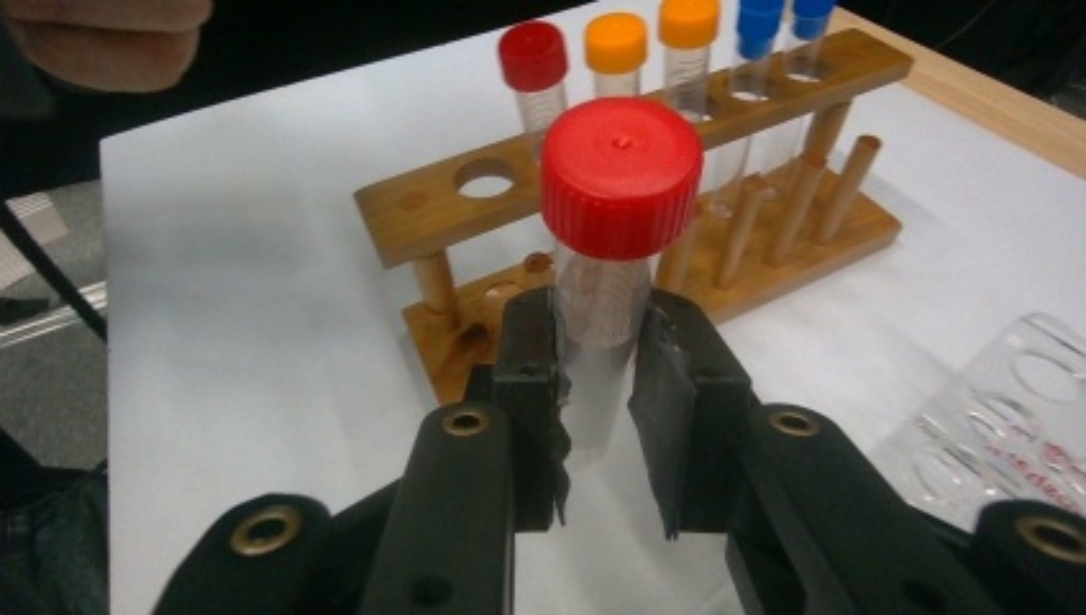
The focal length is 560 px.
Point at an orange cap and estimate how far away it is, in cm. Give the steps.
Position in the image: (615, 39)
Endpoints: (585, 43), (646, 43)
Size in the image = 646 - 585 = 61 px
True size ≈ 2.0 cm
Depth = focal length * true size / size in the image = 560 * 2.0 / 61 = 18.4 cm
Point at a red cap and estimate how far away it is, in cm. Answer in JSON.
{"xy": [621, 167], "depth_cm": 5.6}
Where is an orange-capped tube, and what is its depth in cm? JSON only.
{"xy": [685, 85], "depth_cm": 20.8}
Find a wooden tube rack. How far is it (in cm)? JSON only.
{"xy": [421, 216], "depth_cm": 18.7}
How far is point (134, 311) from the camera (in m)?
0.280
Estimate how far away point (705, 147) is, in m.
0.215
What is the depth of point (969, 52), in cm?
124.6
